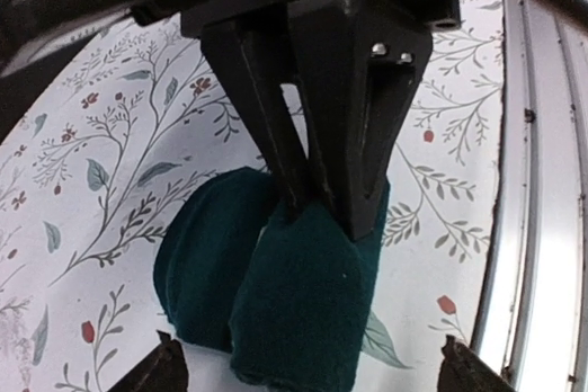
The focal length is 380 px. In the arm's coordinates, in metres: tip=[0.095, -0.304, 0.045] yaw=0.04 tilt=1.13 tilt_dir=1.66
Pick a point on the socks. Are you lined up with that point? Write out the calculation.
Socks: pixel (280, 300)
Going straight down, the gripper lands at: (313, 367)
Gap right in the image: about -0.008 m
Gap up in the image: about 0.019 m
Image right, in the arm's axes = (cos(yaw), sin(yaw)) = (cos(0.04), sin(0.04)) = (0.999, 0.040)
Image up, in the arm's axes = (-sin(yaw), cos(yaw)) = (-0.040, 0.999)
Move = gap right * image right + gap up * image up = -0.008 * (0.999, 0.040) + 0.019 * (-0.040, 0.999) = (-0.009, 0.019) m
Target = tip + move = (0.095, -0.304) + (-0.009, 0.019) = (0.086, -0.285) m
Length of the move = sqrt((-0.009)^2 + 0.019^2) = 0.021 m
Lined up (within 0.02 m)? 0.021 >= 0.02, so no
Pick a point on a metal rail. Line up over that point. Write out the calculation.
Metal rail: pixel (583, 243)
Going straight down, the gripper lands at: (313, 367)
Gap right in the image: about 0.118 m
Gap up in the image: about 0.043 m
Image right, in the arm's axes = (cos(yaw), sin(yaw)) = (cos(0.04), sin(0.04)) = (0.999, 0.040)
Image up, in the arm's axes = (-sin(yaw), cos(yaw)) = (-0.040, 0.999)
Move = gap right * image right + gap up * image up = 0.118 * (0.999, 0.040) + 0.043 * (-0.040, 0.999) = (0.116, 0.048) m
Target = tip + move = (0.095, -0.304) + (0.116, 0.048) = (0.211, -0.256) m
Length of the move = sqrt(0.116^2 + 0.048^2) = 0.126 m
Lined up before the move (within 0.02 m)? 0.126 >= 0.02, so no
